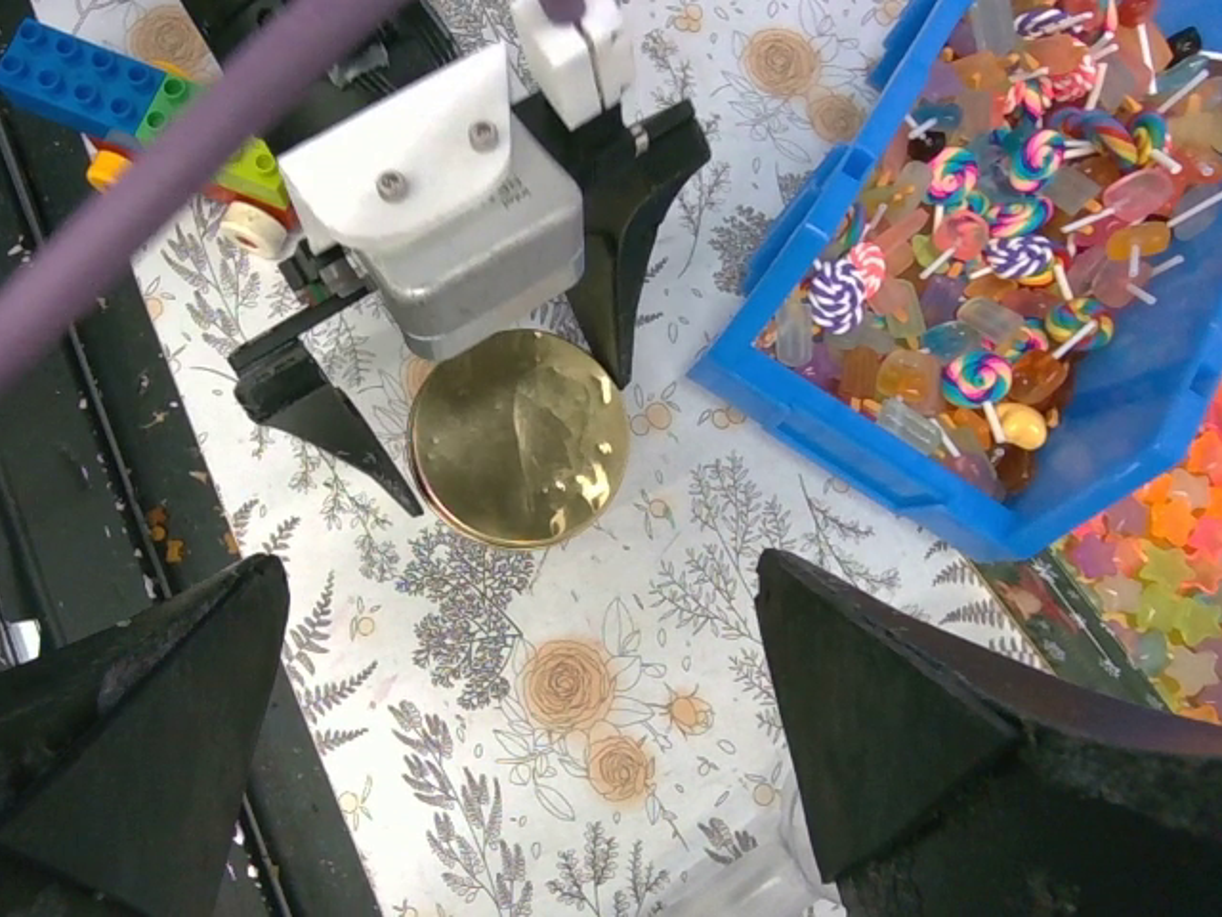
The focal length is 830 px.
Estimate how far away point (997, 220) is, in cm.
36.6
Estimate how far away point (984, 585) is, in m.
0.38
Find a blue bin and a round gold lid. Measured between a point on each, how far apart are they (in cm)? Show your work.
Blue bin: pixel (1148, 381), depth ≈ 30.2 cm
Round gold lid: pixel (518, 419), depth ≈ 31.0 cm
Difference across the image ≈ 23.3 cm
Depth difference = 31.0 − 30.2 = 0.8 cm
Total distance = √(difference across the image² + depth difference²) = √(23.3² + 0.8²) = 23.3 cm
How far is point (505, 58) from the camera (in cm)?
15.7
